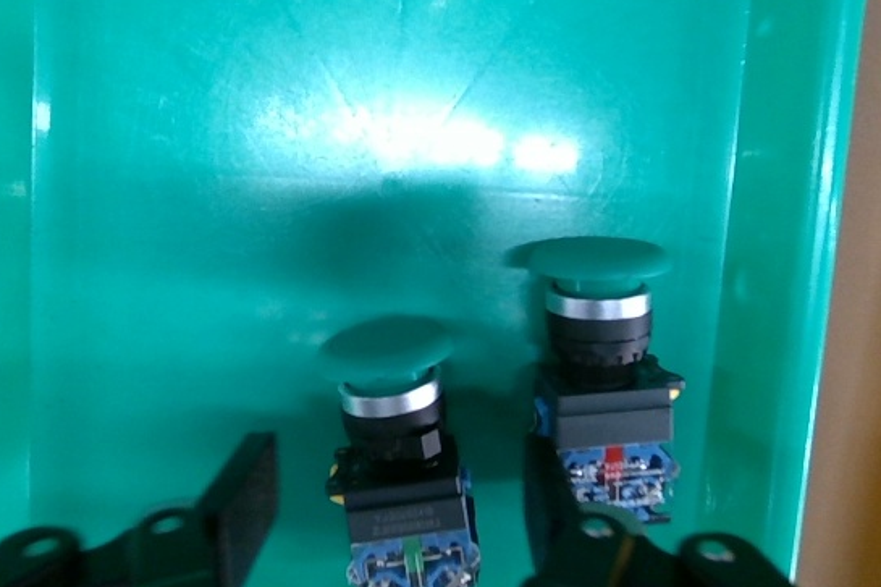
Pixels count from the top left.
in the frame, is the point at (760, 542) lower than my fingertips yes
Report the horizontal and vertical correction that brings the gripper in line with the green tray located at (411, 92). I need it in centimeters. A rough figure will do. 0cm right, then 10cm up
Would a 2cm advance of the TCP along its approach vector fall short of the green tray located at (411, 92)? yes
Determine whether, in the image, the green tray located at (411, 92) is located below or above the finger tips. above
